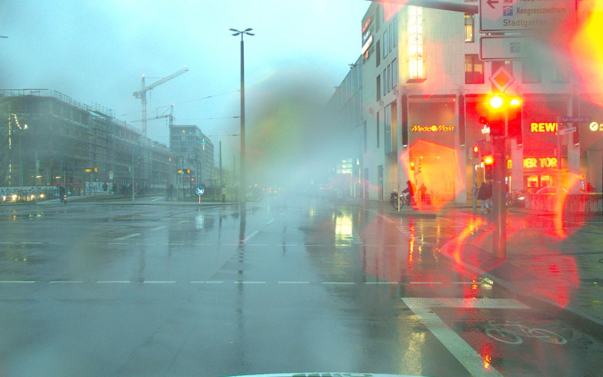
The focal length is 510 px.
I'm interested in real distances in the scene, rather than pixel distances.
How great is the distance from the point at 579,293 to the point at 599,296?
27 cm

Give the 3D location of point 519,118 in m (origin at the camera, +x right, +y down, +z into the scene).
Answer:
(18.97, -5.69, 45.11)

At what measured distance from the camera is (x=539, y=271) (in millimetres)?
8958

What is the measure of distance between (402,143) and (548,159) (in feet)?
54.4

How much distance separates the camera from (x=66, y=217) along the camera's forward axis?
41.1m

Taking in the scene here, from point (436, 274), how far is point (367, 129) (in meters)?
52.0

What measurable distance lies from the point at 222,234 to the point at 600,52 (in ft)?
105

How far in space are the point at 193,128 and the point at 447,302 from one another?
3435 cm

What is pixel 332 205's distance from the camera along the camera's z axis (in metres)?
57.0

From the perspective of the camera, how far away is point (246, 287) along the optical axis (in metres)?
7.60

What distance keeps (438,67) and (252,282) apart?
6.08 metres

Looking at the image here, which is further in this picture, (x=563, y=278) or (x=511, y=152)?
(x=511, y=152)

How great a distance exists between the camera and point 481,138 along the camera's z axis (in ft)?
35.8

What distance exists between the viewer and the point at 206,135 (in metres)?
39.2

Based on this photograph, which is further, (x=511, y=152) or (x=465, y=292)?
(x=511, y=152)

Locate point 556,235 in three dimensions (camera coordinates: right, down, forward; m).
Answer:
(7.10, 1.36, 14.42)

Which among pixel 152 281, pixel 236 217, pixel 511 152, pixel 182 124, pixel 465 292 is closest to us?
pixel 465 292

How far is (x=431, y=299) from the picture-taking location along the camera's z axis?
22.6 feet

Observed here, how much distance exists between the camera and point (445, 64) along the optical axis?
1086 cm

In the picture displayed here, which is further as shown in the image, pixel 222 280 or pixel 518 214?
pixel 518 214

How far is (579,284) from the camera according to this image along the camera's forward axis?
776 cm

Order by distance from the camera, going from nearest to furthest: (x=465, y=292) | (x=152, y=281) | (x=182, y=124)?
(x=465, y=292) < (x=152, y=281) < (x=182, y=124)

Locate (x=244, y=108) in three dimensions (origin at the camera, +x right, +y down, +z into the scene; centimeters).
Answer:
(-555, -664, 4573)
